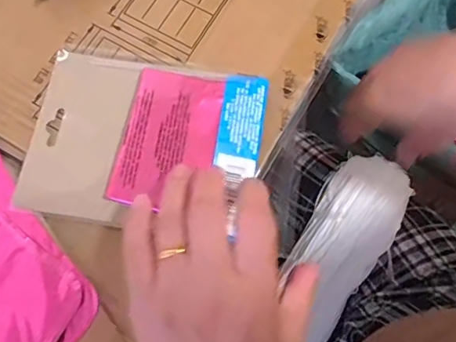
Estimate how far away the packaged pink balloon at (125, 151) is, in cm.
32.5
